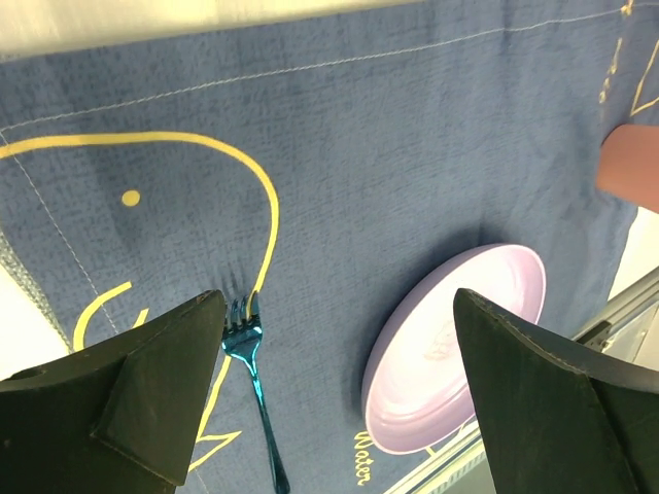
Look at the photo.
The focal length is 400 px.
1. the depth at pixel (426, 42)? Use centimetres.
Roughly 20.2 cm.
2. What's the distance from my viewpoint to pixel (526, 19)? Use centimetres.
Roughly 22.9 cm.
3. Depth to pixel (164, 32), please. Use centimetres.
Roughly 14.2 cm.
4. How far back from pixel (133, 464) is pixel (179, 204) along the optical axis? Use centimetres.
Roughly 8.5 cm.
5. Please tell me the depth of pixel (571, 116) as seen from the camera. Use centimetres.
Roughly 30.1 cm.
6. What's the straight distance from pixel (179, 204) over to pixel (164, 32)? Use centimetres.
Roughly 6.5 cm.
